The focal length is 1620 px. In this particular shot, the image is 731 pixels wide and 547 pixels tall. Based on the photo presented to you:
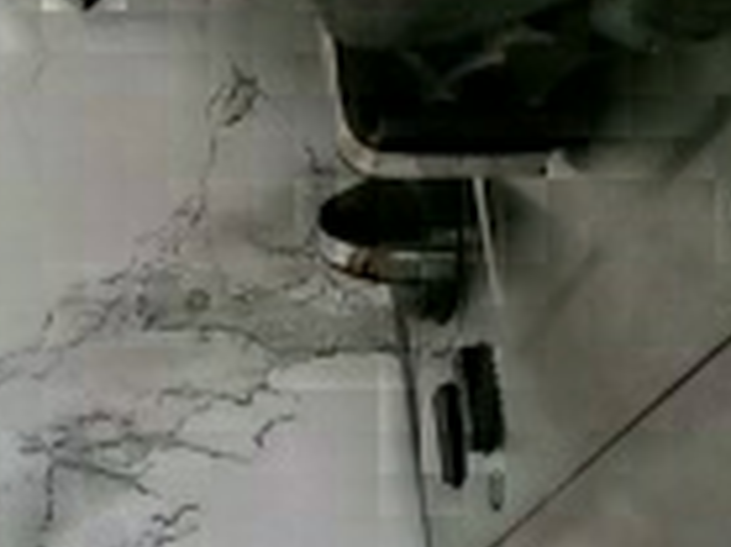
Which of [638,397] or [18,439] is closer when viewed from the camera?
[638,397]

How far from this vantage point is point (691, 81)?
0.565 feet

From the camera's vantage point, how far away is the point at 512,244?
225 mm

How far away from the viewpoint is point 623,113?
188 millimetres

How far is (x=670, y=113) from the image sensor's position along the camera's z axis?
6.95 inches

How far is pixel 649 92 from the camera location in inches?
7.12

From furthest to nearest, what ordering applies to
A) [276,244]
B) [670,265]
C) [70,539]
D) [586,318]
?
[276,244] > [70,539] > [586,318] > [670,265]

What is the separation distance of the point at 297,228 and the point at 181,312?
0.03 m

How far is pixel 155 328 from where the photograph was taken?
0.29 meters

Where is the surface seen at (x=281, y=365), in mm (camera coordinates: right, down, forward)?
(-15, 17, 297)

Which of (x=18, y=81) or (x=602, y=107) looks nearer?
(x=602, y=107)

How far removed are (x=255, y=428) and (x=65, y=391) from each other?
35 mm

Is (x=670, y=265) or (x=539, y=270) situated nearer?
(x=670, y=265)

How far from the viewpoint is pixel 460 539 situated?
9.64 inches

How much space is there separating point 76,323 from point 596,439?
125 mm

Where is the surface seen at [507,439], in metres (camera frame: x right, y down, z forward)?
(0.020, 0.023, 0.227)

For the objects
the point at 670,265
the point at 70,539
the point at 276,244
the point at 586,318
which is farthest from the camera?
the point at 276,244

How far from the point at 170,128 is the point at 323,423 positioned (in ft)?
0.21

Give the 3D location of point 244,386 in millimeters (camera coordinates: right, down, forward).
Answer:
(-22, 21, 294)

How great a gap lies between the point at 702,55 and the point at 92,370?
0.493 ft

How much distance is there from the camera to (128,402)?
288mm

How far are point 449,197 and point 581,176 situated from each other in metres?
0.05

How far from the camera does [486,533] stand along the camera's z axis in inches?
9.20
